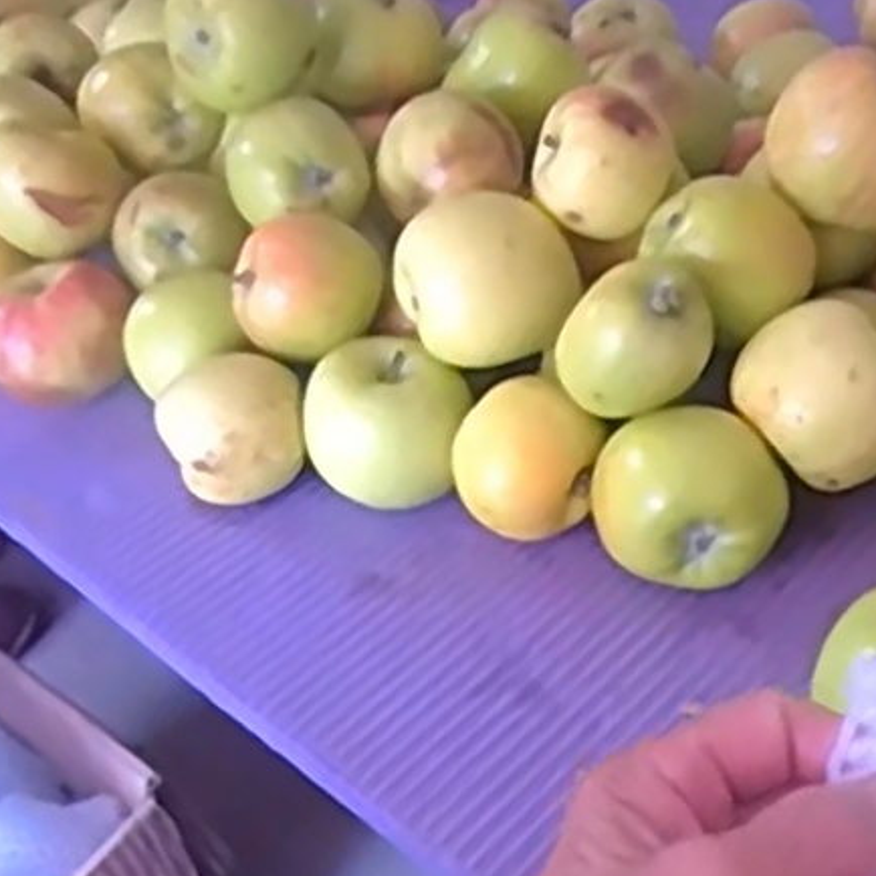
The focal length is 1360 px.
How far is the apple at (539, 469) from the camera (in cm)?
51.0
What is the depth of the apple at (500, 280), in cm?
52.1
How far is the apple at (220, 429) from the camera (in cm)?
54.2
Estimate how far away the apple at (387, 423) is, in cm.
53.3
